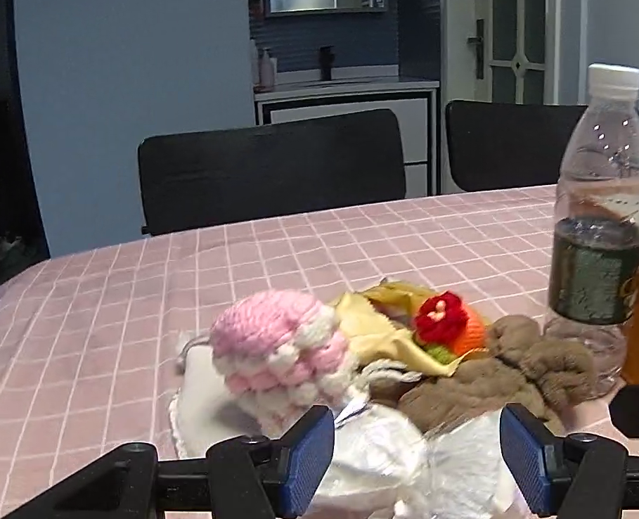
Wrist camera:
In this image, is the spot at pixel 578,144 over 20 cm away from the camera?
yes

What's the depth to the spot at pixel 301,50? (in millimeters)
~2461 mm

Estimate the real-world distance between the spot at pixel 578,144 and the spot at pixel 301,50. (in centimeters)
~239.5 cm

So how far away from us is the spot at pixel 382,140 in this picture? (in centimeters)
~81.5 cm

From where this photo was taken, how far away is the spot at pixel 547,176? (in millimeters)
~900 mm

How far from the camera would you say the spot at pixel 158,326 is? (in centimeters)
~48.5 cm

